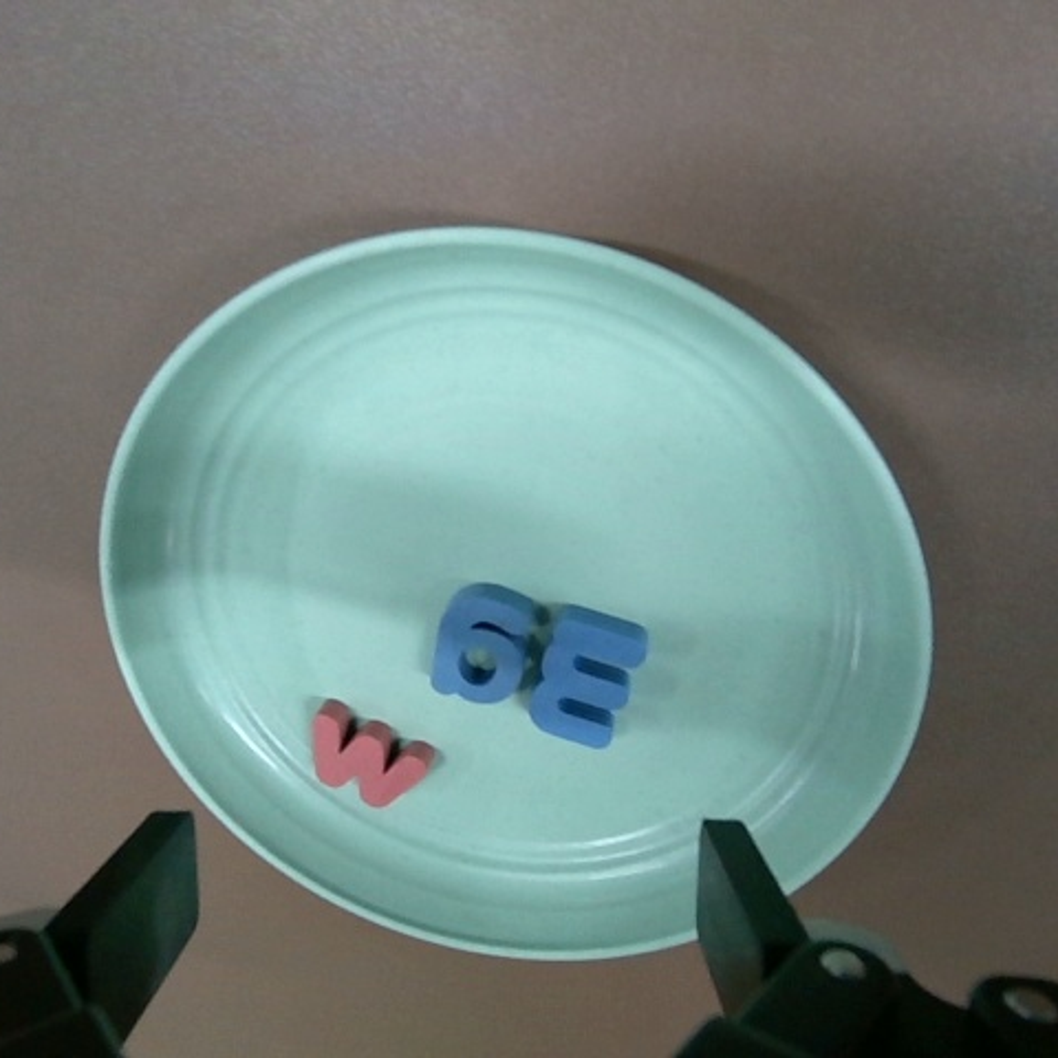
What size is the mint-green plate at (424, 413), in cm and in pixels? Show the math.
True span ≈ 19.4 cm
Opposite edges: (123, 436), (907, 750)
Span in the image = √((907 - 123)² + (750 - 436)²) = 845 px
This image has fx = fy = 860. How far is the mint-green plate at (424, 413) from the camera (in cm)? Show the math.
Depth = focal length × true span / span in the image = 860 × 19.4 / 845 = 19.7 cm
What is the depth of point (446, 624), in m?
0.22
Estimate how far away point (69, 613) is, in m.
0.26
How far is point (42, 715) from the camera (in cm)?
28.0
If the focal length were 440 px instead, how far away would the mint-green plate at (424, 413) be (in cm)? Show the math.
Depth = focal length × true span / span in the image = 440 × 19.4 / 845 = 10.1 cm
